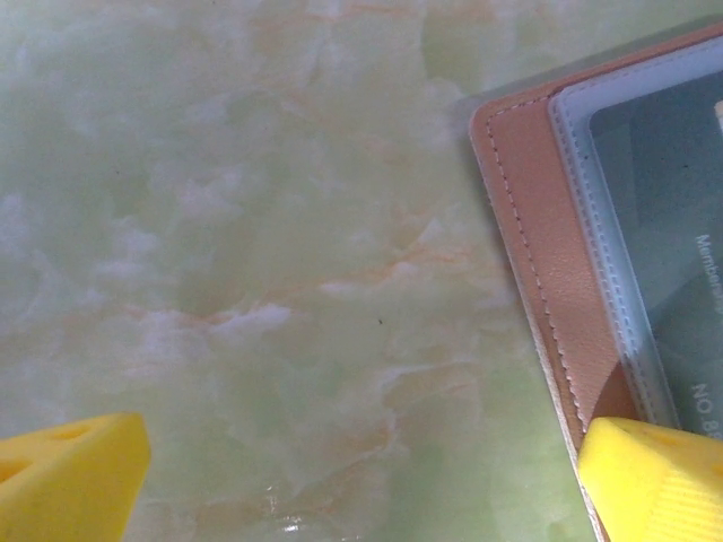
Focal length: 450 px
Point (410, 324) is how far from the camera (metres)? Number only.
0.098

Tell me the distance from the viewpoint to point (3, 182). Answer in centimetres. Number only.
10.6

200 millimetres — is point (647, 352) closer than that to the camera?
Yes

